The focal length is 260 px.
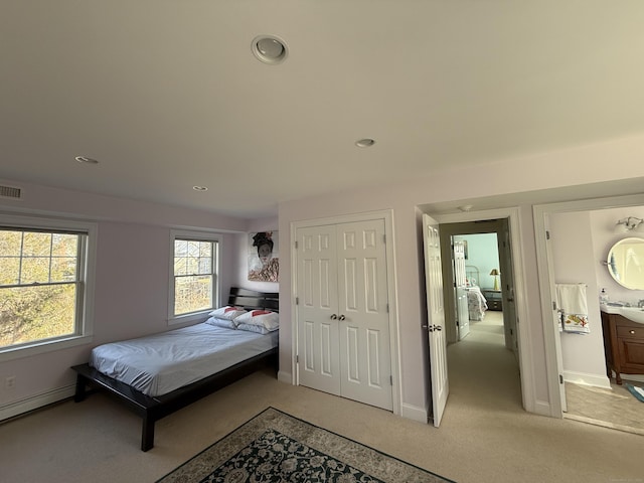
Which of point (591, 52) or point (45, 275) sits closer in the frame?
point (591, 52)

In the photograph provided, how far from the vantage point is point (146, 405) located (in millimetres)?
2211

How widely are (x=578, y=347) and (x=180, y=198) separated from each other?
5.27 meters

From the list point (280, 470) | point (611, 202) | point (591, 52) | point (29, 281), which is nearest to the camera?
point (591, 52)

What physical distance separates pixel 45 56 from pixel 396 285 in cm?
281

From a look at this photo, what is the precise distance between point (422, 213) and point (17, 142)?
11.3 ft

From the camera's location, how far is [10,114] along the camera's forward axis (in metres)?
1.52

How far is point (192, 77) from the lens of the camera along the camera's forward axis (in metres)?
1.23

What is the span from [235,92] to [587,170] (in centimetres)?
259

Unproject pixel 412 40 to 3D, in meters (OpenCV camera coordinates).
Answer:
(0.36, -0.81, 1.05)

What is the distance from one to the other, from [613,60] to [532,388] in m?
2.72

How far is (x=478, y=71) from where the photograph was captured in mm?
1212

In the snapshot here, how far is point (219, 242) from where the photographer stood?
4953 millimetres

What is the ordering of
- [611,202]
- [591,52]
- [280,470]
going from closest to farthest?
[591,52] → [280,470] → [611,202]

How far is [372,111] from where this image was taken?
153 cm

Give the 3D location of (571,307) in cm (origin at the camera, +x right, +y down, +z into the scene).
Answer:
(300, 79, 314)

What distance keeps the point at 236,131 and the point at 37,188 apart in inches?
103

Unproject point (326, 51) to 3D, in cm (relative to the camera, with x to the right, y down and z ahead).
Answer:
(2, -80, 109)

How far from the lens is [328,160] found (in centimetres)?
221

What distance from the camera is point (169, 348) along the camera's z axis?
9.95ft

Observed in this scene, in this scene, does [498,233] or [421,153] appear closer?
[421,153]

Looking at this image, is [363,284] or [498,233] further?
[498,233]

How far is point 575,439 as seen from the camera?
214cm
